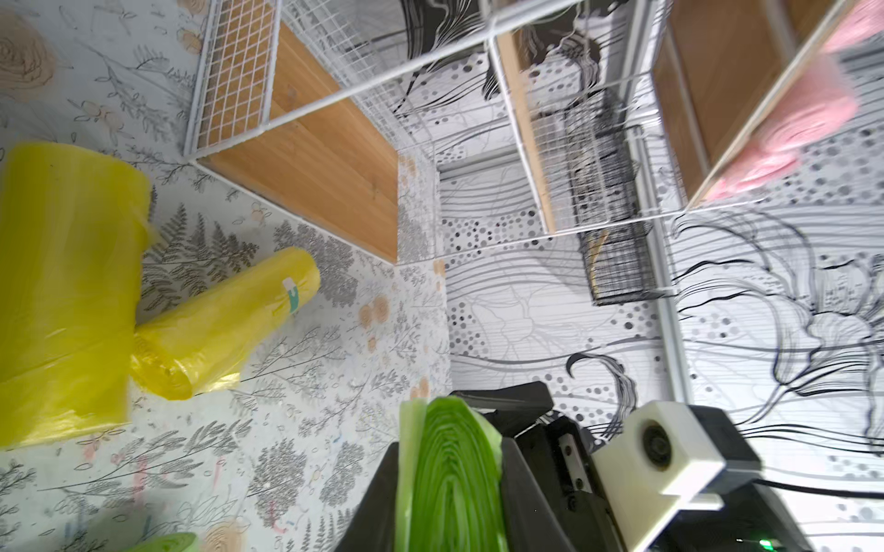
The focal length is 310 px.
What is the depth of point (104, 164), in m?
0.161
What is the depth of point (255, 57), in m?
0.238
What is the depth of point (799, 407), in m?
0.527
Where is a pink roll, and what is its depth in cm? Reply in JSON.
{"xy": [793, 116], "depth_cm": 22.3}
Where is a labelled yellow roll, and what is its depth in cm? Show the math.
Pixel: (194, 346)
Endpoints: (208, 290), (246, 360)
Span in pixels = √((246 − 208)² + (360 − 290)²) = 80 px
Physical span ≈ 5.2 cm
Depth = focal length × physical span ÷ span in pixels = 310 × 5.2 ÷ 80 = 20.1 cm
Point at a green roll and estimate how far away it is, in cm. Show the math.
Pixel: (449, 510)
Endpoints: (399, 474), (501, 474)
Span in pixels = 501 − 399 = 102 px
Physical span ≈ 2.3 cm
Depth = focal length × physical span ÷ span in pixels = 310 × 2.3 ÷ 102 = 7.0 cm
